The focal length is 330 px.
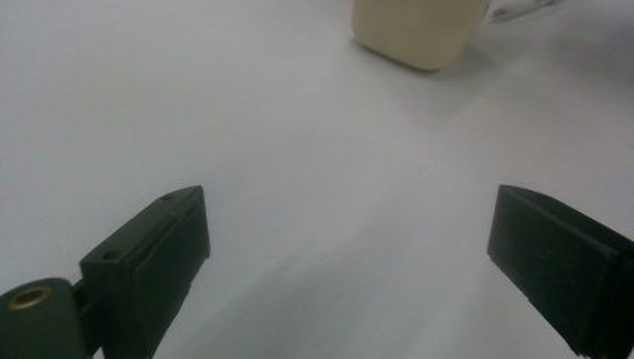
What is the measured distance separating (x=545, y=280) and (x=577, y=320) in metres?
0.01

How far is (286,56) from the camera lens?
0.23 metres

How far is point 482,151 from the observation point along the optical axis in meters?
0.19

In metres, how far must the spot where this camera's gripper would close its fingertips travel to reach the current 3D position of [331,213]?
0.04

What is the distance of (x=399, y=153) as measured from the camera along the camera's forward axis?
0.18 metres

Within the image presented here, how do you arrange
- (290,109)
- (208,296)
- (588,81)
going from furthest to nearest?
(588,81), (290,109), (208,296)

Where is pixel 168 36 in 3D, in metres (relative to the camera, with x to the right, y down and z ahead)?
(-0.110, -0.106, 0.239)

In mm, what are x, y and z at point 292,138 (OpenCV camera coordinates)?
(-14, -24, 185)

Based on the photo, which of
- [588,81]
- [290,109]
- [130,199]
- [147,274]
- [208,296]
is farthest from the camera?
[588,81]

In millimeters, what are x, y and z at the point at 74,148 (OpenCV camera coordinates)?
(-129, -16, 170)

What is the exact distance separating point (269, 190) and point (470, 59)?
19.0 cm

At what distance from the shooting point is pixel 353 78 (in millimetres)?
222

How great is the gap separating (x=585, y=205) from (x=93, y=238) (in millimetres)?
241

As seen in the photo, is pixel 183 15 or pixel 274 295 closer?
pixel 274 295

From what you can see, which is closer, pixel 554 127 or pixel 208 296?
pixel 208 296

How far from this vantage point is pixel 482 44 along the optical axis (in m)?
0.26

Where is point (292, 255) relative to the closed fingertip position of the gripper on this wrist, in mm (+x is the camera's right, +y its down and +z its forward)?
(-21, 26, 30)

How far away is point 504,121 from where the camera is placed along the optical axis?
20.5 centimetres

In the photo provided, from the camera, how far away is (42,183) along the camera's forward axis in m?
0.16

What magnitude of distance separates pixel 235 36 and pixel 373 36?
0.10m

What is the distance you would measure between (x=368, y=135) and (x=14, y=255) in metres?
0.18

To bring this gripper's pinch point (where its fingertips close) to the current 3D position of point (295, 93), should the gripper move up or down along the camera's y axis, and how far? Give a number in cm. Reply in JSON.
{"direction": "up", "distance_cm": 6.3}

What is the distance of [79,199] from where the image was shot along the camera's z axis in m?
0.15

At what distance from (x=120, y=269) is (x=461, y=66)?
252 millimetres

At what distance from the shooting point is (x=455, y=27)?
0.20 m

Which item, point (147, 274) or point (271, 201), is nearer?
point (147, 274)

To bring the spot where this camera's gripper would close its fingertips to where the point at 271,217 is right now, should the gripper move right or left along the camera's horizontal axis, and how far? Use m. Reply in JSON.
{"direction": "left", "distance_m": 0.031}
